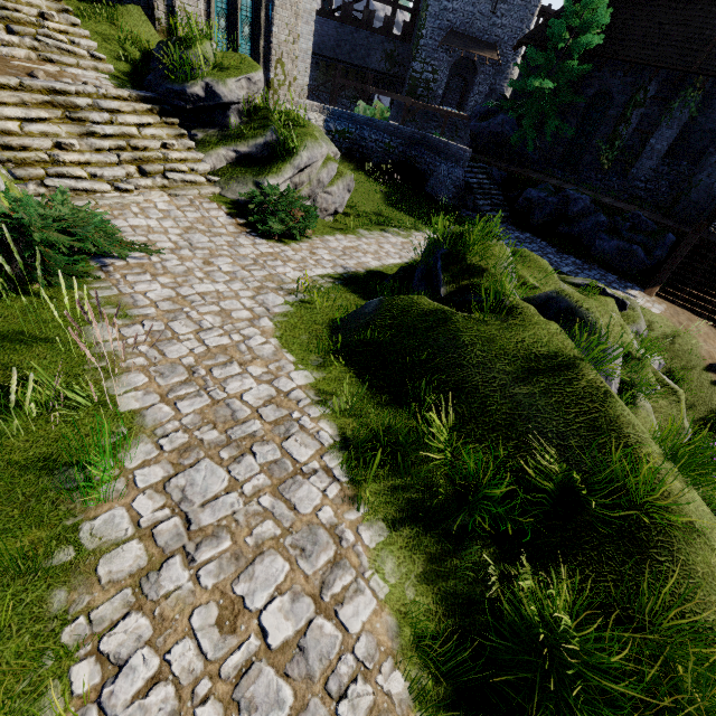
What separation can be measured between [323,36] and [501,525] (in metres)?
44.2

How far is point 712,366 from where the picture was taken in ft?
39.5

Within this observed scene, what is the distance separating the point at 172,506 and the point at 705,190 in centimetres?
2445

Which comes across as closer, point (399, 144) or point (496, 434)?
point (496, 434)

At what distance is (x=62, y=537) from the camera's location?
2.86 meters

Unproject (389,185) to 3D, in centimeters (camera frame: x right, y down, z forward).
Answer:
(171, -928, 1922)

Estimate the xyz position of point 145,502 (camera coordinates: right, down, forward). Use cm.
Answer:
(-190, 130, 321)

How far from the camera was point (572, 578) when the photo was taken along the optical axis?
342 centimetres

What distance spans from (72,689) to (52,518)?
1252mm

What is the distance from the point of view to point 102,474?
3184mm

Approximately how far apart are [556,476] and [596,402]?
43.5 inches

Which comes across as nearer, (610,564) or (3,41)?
(610,564)

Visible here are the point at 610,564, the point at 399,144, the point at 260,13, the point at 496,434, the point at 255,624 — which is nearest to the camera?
the point at 255,624

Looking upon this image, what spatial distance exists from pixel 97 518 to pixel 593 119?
2907 centimetres

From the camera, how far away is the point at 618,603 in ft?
10.6

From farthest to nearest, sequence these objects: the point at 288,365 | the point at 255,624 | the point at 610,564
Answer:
1. the point at 288,365
2. the point at 610,564
3. the point at 255,624

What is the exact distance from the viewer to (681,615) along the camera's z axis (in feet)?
10.2

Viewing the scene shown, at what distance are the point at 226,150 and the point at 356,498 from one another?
33.9ft

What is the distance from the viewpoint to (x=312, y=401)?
4711 millimetres

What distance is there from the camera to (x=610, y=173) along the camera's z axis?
21.3m

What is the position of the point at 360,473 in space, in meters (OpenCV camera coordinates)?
(0.03, 1.24, 3.85)

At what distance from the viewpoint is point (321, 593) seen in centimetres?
298

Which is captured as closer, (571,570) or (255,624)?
(255,624)
